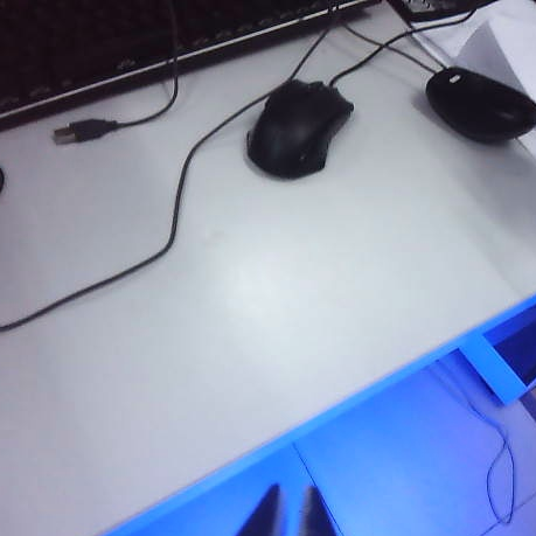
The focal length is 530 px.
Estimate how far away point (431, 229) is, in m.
0.420
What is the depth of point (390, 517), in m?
1.010
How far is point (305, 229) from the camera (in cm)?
39.4
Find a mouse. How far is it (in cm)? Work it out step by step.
Position in the image: (304, 113)
Opposite edges: (263, 110), (328, 144)
Size in the image = sqrt((328 - 263)**2 + (144 - 110)**2) = 73 px
Real size ~ 5.7 cm
Depth = focal length * real size / size in the image = 530 * 5.7 / 73 = 41.4 cm
